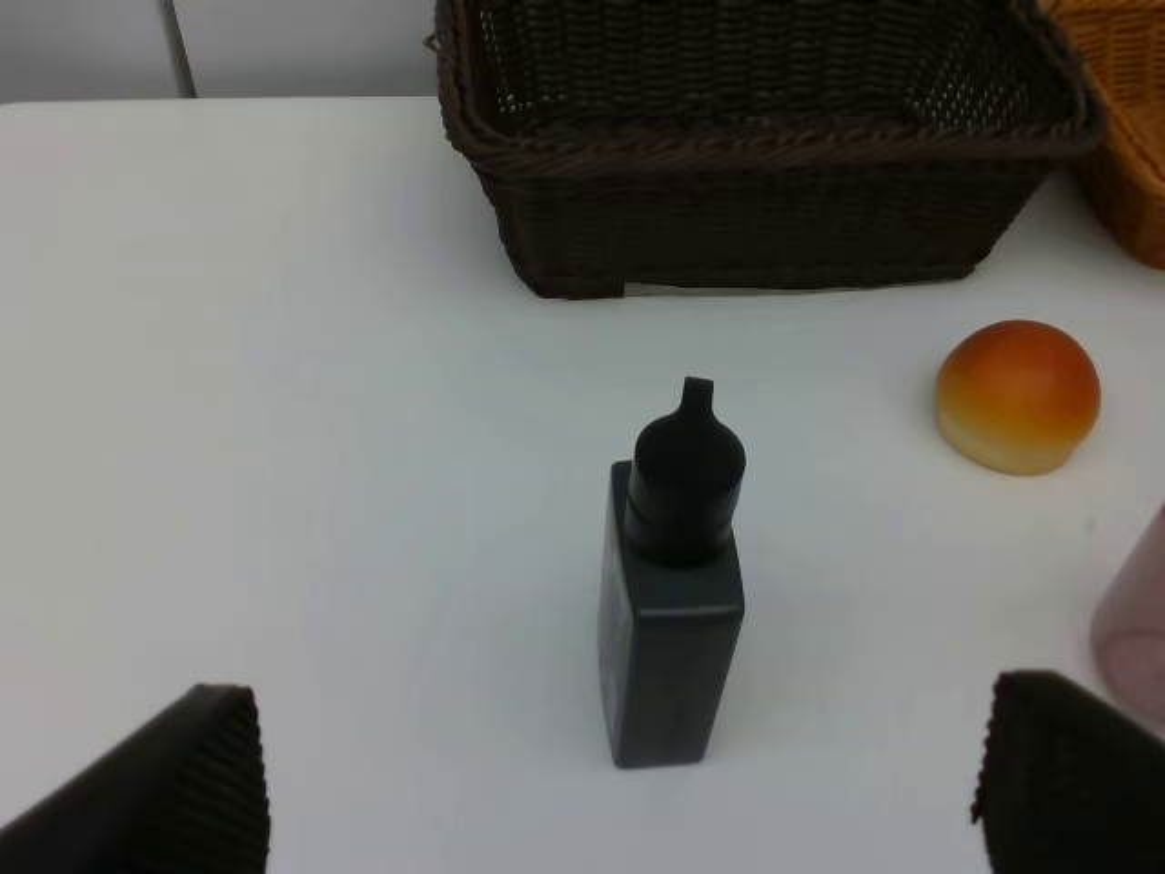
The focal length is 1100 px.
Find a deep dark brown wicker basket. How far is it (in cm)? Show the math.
Location: (765, 221)
Endpoints: (455, 149), (1089, 149)
Size in the image = 1089 − 455 = 634 px
Physical size ≈ 26.9 cm
Distance from the camera = focal length × physical size / size in the image = 1100 × 26.9 / 634 = 46.7 cm
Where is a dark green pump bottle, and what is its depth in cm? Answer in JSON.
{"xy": [676, 618], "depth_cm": 29.3}
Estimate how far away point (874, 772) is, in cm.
38.9
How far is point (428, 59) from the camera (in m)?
0.65
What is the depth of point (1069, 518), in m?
0.47
